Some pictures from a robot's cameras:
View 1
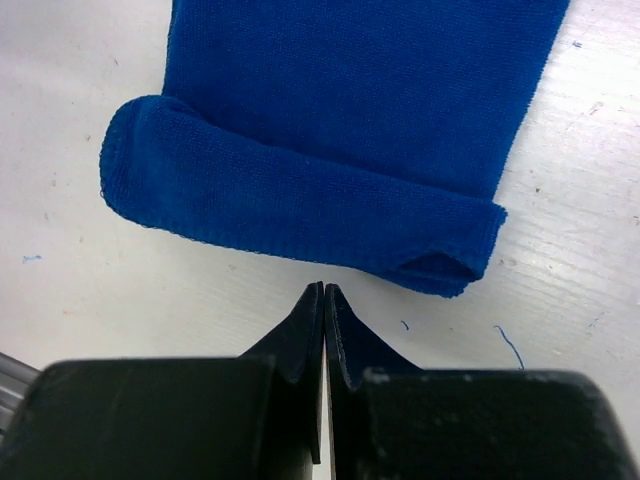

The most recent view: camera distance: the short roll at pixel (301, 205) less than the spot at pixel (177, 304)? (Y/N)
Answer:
Y
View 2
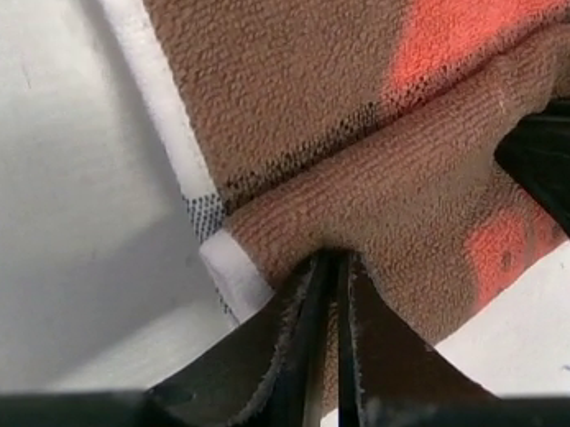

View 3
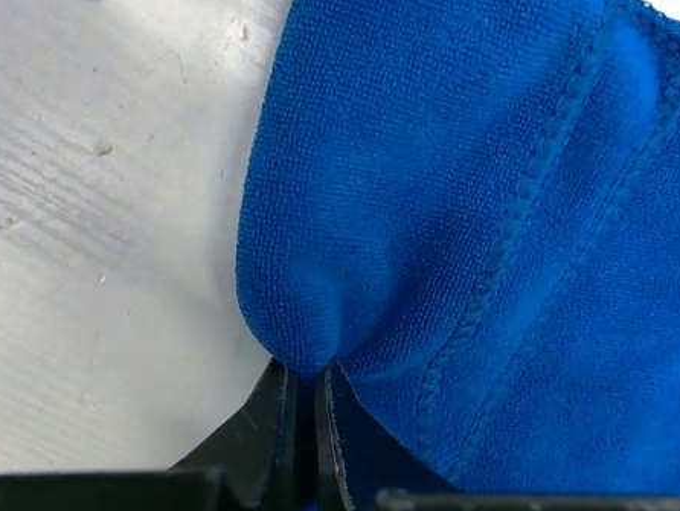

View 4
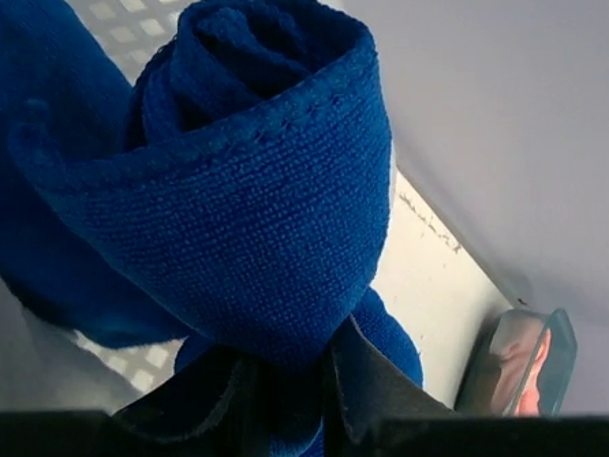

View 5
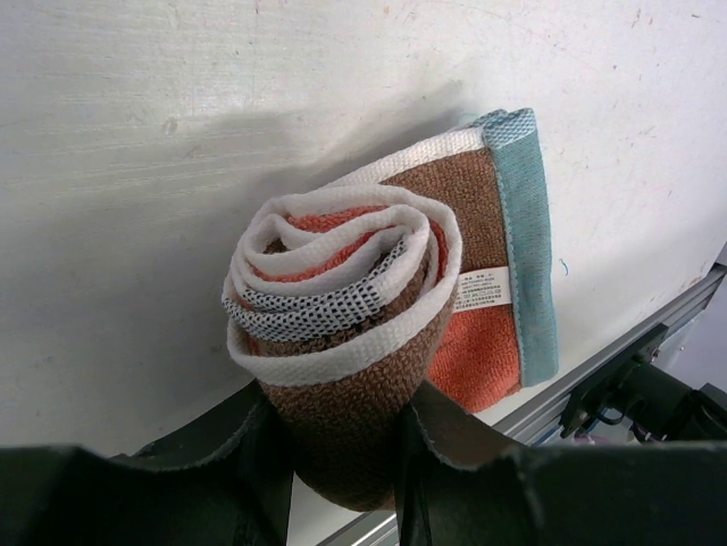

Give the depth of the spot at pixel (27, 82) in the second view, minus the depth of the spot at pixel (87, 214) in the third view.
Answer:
-0.8 inches
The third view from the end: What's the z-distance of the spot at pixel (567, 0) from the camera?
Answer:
Around 5.4 inches
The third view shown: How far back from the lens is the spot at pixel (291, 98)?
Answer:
Around 5.2 inches
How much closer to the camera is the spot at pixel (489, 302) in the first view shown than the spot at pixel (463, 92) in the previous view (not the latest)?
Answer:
6.3 inches
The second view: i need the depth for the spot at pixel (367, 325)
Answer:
Around 3.9 inches
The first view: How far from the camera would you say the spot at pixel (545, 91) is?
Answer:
Around 5.3 inches
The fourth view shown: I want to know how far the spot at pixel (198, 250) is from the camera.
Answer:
Around 3.6 inches
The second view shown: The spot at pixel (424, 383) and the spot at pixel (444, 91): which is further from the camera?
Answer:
The spot at pixel (444, 91)
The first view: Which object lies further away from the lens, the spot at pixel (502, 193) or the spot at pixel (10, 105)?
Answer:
The spot at pixel (10, 105)
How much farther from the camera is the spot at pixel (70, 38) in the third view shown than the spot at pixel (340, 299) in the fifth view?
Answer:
1.5 inches
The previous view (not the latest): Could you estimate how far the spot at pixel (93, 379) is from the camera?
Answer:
Around 6.4 inches
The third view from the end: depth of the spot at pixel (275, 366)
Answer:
Around 5.2 inches
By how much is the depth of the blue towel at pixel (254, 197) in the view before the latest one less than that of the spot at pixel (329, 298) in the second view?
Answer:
1.1 inches
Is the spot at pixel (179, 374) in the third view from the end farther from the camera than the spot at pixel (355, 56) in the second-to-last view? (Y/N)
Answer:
Y
